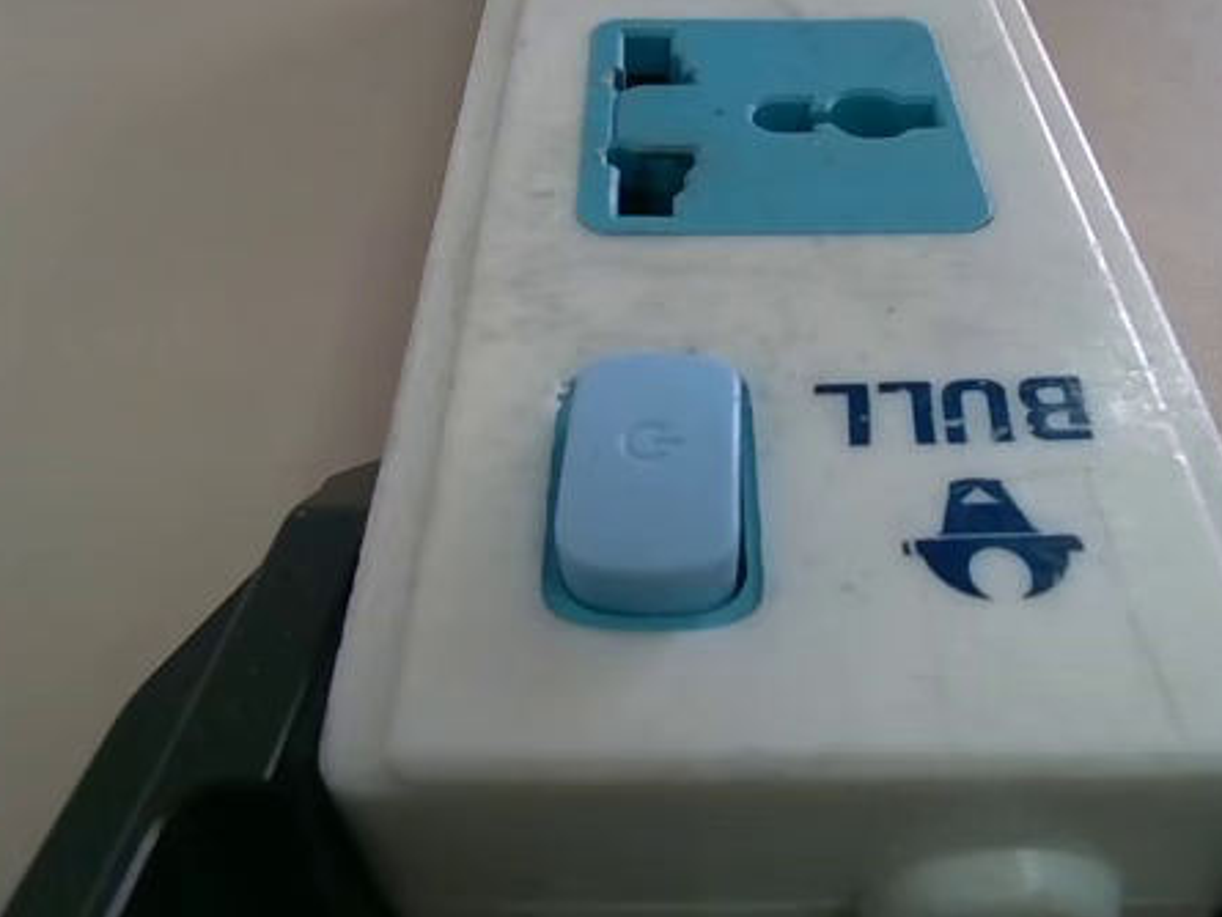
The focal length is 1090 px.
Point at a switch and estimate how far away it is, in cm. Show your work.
Location: (649, 492)
Edge pixels: (558, 484), (740, 484)
Apparent size = 740 - 558 = 182 px
Physical size: about 1.1 cm
Depth = focal length * physical size / apparent size = 1090 * 1.1 / 182 = 6.6 cm
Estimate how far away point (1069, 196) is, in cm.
8.9
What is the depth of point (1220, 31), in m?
0.180
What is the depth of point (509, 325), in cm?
8.0
